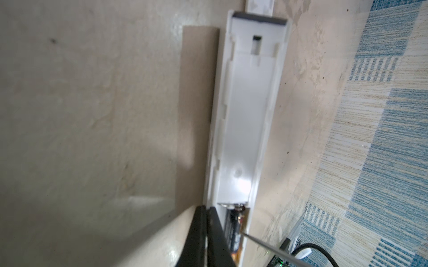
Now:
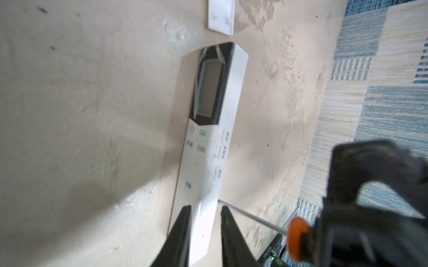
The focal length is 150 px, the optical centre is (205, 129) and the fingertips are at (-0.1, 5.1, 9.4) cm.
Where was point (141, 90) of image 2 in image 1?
[165, 97]
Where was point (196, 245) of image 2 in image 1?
out of view
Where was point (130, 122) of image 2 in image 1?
[151, 137]
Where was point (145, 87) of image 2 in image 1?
[170, 93]
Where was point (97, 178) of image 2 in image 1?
[110, 207]
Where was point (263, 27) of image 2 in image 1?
[298, 20]
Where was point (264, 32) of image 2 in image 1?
[298, 26]
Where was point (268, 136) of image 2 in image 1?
[289, 143]
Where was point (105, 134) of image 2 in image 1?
[121, 154]
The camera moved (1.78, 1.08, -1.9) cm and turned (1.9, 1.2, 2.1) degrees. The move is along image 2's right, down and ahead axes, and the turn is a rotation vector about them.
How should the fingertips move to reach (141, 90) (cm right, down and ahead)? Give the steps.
In image 1: (165, 97)
Lens distortion: small
Corrected for the turn = (165, 97) rotated by (-1.9, -1.2, -2.1) degrees = (161, 104)
Disparity in x = 161 - 141 = 20 px
Pixels from centre = 161 - 205 = -44 px
Depth = (focal length * move right - pixels from centre * move ahead) / disparity = (150 * 1.78 - (-44) * (-1.9)) / 20 = (267 - 83.6) / 20 = 183.4 / 20 = 9.2 cm
Right of the camera: about -3.9 cm
Down from the camera: about -2.2 cm
From the fingertips = (right, down, depth) - fingertips = (-3.9, -2.2, 9.2) - (-0.1, 5.1, 9.4) = (-3.8, -7.3, -0.2) cm
If I closed now, would that point be between the fingertips? no
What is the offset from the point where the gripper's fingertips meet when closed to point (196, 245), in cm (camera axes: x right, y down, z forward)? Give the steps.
In image 1: out of view, so can't triangulate
Depth by eye: about 11.1 cm
Right of the camera: about -0.6 cm
Down from the camera: about 8.1 cm
From the fingertips = (right, down, depth) - fingertips = (-0.6, 8.1, 11.1) - (-0.1, 5.1, 9.4) = (-0.5, 3.0, 1.7) cm
If I closed now, would that point be between the fingertips? no
